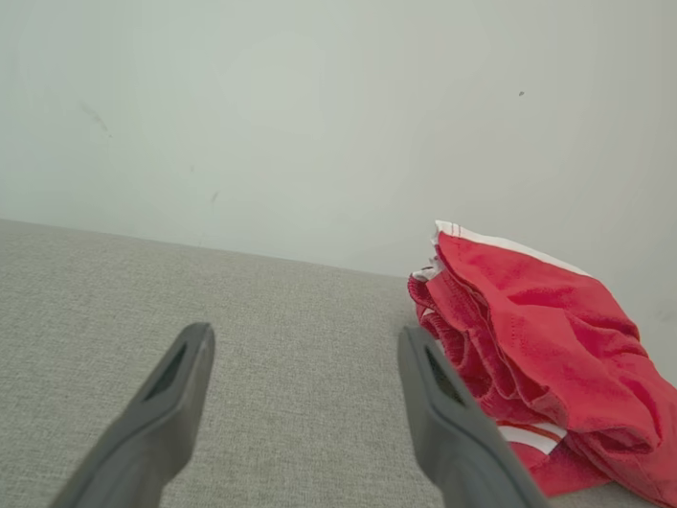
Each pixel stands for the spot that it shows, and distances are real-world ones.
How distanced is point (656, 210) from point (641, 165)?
7.7 centimetres

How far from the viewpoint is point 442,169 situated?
65.2 centimetres

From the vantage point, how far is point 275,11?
56.4 centimetres

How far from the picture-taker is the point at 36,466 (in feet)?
0.674

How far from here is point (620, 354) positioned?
0.979 feet

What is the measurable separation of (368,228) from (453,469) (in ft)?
1.994

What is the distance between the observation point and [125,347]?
0.284m

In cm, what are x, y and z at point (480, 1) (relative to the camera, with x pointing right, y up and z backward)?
(16.6, 29.6, -57.3)

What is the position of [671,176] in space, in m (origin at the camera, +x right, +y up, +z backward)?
(0.461, 0.106, -0.680)

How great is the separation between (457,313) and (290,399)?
0.108 metres

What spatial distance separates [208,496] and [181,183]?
0.499 m

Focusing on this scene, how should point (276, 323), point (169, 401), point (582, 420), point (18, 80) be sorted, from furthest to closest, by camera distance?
point (18, 80) → point (276, 323) → point (582, 420) → point (169, 401)

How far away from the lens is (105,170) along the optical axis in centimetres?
62.3

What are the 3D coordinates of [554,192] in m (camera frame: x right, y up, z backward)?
(0.298, 0.084, -0.676)

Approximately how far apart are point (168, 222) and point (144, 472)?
2.069ft

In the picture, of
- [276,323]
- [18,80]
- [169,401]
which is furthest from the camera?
[18,80]

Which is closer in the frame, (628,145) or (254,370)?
(254,370)

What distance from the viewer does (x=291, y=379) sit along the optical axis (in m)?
0.288

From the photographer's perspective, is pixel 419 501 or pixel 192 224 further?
pixel 192 224

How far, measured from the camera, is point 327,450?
0.245 m

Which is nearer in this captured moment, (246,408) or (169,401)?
(169,401)

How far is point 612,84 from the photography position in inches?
24.59

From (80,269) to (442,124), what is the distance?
0.466 meters
